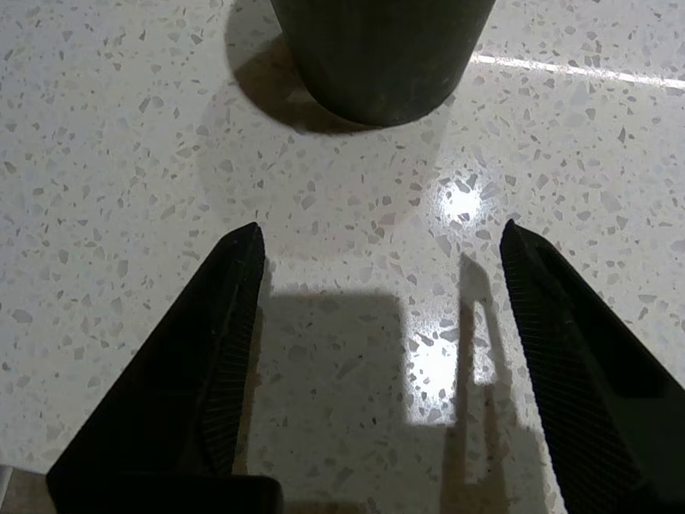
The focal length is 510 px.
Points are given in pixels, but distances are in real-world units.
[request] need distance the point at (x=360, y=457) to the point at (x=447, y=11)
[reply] 4.9 inches
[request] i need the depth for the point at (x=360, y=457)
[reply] 5.9 inches
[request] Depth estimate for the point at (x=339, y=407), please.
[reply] 6.1 inches
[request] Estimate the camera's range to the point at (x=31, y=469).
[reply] 6.1 inches
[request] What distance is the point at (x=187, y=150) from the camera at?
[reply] 7.0 inches
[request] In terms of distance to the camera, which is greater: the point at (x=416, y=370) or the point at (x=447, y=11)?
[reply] The point at (x=416, y=370)
